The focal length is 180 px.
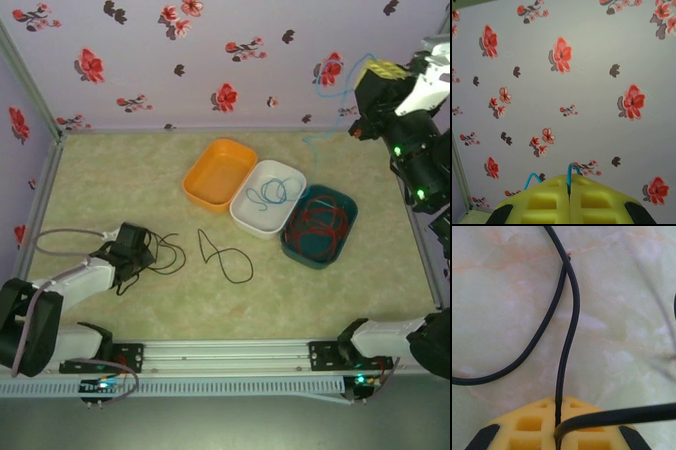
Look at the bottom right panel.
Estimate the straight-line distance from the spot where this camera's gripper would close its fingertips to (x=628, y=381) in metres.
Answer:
0.042

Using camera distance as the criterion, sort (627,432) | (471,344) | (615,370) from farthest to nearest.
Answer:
(615,370) > (471,344) > (627,432)

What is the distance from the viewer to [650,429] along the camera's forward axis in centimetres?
11.2

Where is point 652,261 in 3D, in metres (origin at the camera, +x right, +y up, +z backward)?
(0.054, 0.047, -0.114)

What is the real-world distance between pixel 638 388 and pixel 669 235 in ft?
0.320

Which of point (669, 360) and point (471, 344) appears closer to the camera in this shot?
point (471, 344)

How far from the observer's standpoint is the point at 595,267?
10.3 cm

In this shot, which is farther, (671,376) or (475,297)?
(671,376)

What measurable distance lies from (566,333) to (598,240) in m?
0.056

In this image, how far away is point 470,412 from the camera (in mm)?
84

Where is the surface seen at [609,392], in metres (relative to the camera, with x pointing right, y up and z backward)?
(0.025, -0.031, -0.104)

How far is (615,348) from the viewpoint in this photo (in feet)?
0.347

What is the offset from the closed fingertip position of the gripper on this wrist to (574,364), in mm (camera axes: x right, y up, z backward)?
(8, 16, -3)

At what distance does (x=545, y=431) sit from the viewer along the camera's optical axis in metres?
0.061

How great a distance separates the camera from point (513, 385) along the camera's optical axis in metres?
0.089

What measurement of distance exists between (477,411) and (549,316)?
57 millimetres

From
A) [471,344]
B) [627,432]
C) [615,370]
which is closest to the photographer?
[627,432]

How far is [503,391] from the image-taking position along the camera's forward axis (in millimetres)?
88

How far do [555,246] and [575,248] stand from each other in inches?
0.44

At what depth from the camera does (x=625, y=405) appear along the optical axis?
0.107m

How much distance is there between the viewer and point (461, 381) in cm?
8.1

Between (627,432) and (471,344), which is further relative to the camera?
(471,344)

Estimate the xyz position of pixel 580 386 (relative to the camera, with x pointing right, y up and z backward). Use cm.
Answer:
(0.9, -2.6, -9.9)

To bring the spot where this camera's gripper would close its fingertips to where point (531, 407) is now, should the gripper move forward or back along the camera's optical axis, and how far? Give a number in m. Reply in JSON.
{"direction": "back", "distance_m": 0.018}

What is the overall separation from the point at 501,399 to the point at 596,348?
56 millimetres

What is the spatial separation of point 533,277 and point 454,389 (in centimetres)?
6.6

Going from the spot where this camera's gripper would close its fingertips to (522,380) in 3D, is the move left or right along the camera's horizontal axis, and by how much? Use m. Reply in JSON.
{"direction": "left", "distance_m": 0.017}
